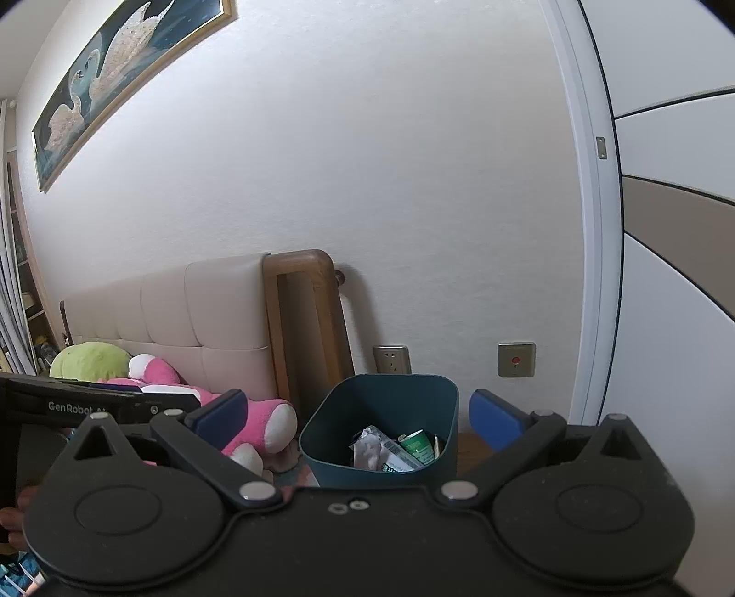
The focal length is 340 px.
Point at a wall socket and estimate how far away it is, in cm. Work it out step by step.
Location: (391, 359)
Edge pixels: (375, 359), (409, 359)
Apparent size = 409 − 375 = 34 px
Real size ≈ 8.0 cm
Depth = focal length × real size / apparent size = 340 × 8.0 / 34 = 80.0 cm
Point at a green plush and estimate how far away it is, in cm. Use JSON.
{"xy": [90, 361], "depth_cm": 92.3}
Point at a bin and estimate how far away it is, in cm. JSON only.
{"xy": [399, 405], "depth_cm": 59.2}
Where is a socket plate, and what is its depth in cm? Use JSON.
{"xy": [517, 357], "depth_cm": 64.4}
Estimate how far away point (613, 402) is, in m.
0.482
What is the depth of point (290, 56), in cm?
56.6
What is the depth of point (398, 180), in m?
0.600
